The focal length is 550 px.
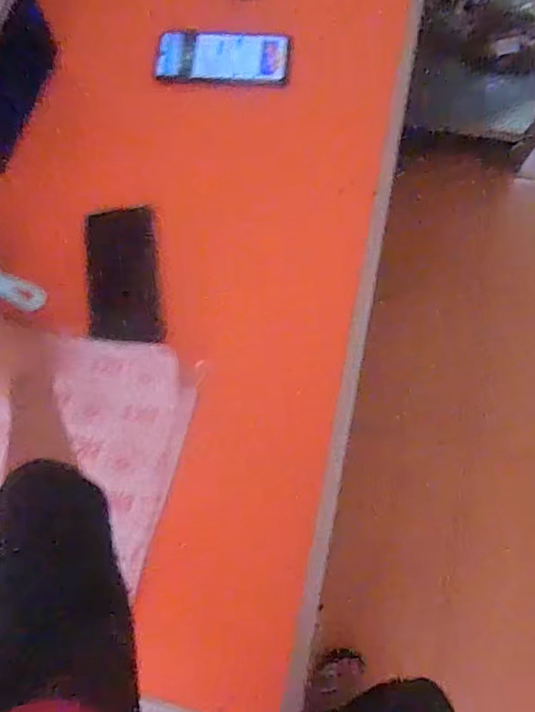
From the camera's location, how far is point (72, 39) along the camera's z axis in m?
0.709

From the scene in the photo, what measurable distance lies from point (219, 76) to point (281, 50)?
8.5cm

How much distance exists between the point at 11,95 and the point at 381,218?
0.436 meters

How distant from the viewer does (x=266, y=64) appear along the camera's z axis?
2.269 feet

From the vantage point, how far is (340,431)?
54.5cm

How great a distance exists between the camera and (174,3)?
2.421 feet

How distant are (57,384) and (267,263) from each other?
0.842 feet

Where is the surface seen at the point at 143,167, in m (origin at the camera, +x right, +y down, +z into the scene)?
(-0.144, -0.220, 0.640)

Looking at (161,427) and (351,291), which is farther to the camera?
(351,291)

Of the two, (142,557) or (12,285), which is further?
(12,285)

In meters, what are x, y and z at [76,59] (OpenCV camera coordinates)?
(-0.243, -0.377, 0.697)

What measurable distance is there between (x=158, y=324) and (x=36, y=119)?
30.6 cm

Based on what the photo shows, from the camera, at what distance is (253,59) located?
69.4 centimetres

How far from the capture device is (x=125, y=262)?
59.5 cm

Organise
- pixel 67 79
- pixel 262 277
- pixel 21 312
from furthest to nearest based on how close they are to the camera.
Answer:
pixel 67 79, pixel 262 277, pixel 21 312

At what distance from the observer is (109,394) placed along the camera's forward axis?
557 mm

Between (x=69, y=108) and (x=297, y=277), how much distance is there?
35.0 centimetres

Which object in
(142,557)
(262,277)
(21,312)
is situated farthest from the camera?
(262,277)

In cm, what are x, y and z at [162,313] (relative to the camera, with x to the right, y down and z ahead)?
(-11.0, -4.5, 58.1)

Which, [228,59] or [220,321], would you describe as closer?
[220,321]

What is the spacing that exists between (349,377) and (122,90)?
460 millimetres

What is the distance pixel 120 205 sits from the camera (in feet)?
2.027

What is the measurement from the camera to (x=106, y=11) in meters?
0.729
